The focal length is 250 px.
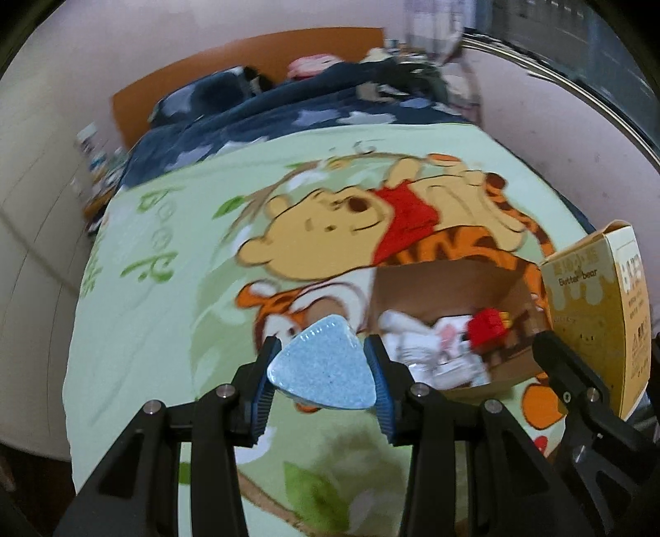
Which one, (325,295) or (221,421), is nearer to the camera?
(221,421)

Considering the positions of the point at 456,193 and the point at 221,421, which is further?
the point at 456,193

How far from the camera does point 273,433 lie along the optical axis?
336 mm

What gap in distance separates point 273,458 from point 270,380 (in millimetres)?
336

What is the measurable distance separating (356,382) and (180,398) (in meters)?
0.43

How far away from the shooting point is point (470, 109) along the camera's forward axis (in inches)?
44.13

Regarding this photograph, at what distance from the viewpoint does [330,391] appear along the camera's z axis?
0.09 metres

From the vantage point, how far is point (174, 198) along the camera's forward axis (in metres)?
0.69

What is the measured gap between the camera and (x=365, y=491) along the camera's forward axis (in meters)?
0.27

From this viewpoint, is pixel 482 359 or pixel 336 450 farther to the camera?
pixel 482 359

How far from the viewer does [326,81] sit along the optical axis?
41.61 inches

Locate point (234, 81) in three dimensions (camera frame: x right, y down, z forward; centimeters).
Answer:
(-52.3, -114.3, 110.4)

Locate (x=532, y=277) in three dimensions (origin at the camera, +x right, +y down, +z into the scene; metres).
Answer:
(0.489, 0.004, 0.446)

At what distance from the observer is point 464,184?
63.1 centimetres

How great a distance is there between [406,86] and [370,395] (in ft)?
5.07

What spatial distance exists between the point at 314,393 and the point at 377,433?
0.32 metres

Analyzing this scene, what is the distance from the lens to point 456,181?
2.088ft
